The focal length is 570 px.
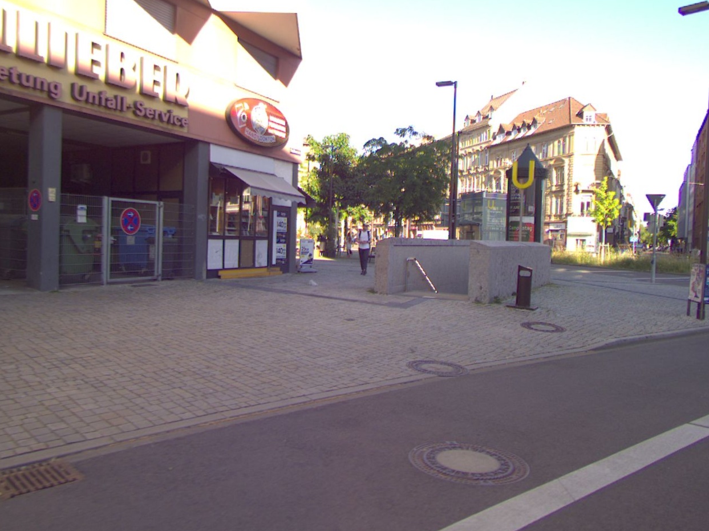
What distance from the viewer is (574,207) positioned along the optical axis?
7001 centimetres

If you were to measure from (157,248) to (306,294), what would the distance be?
13.2 ft

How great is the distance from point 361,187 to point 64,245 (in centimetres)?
2672

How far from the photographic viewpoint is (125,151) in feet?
51.6

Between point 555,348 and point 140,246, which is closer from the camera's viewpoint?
point 555,348

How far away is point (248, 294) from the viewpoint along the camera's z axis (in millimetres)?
11973

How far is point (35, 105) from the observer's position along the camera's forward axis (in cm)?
1060

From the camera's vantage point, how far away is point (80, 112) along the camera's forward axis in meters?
11.8

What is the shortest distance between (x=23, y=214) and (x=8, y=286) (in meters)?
1.49

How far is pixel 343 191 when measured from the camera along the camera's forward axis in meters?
38.3

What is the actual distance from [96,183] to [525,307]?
40.7 feet

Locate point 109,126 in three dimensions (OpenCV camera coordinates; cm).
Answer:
(-602, -330, 1338)

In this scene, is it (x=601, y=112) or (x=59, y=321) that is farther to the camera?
(x=601, y=112)

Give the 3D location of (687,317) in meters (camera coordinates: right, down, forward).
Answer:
(7.29, 1.08, 13.18)

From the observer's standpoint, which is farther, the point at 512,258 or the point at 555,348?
the point at 512,258

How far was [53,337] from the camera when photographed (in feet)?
22.5

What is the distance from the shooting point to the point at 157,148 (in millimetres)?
15171

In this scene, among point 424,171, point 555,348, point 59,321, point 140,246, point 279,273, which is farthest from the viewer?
point 424,171

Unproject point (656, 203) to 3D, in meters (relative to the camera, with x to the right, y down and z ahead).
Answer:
(13.81, -2.79, 27.17)

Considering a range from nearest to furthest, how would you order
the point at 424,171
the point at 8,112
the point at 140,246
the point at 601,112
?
the point at 8,112
the point at 140,246
the point at 424,171
the point at 601,112

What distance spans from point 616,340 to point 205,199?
10.0 metres

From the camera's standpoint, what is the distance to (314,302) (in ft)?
37.8

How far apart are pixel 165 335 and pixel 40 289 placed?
442cm
